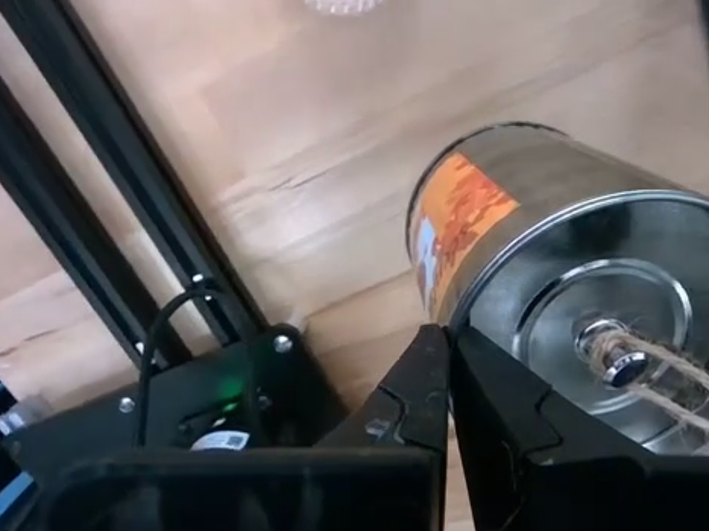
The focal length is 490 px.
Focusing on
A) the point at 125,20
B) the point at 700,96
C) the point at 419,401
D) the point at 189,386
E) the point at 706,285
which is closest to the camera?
the point at 419,401

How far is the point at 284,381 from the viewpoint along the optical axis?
26.7cm

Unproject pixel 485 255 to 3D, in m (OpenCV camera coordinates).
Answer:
(0.027, -0.002, 0.101)

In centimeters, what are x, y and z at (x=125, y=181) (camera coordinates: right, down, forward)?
(-11.2, -4.1, 25.3)

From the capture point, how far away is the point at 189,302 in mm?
280

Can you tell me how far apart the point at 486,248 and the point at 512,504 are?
5.4 centimetres

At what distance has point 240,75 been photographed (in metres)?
0.237

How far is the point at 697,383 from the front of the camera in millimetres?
109

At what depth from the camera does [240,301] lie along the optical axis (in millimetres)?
270

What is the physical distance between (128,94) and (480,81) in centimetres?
16.9

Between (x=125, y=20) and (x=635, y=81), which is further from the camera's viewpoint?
(x=125, y=20)

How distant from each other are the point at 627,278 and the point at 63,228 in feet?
0.875

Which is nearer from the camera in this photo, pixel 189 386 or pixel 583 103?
pixel 583 103

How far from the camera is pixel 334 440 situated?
0.062 m

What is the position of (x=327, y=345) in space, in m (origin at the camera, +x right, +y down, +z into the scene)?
(-0.015, 0.045, 0.282)

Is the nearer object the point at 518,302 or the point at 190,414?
the point at 518,302

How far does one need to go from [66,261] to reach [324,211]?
0.139m

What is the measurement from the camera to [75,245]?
10.60 inches

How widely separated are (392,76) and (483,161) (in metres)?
0.101

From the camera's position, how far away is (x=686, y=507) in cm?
3.3

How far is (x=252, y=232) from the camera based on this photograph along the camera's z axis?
0.870 ft

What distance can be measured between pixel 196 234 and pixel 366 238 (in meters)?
0.087

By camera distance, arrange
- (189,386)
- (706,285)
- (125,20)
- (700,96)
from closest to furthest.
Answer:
(706,285) → (700,96) → (125,20) → (189,386)
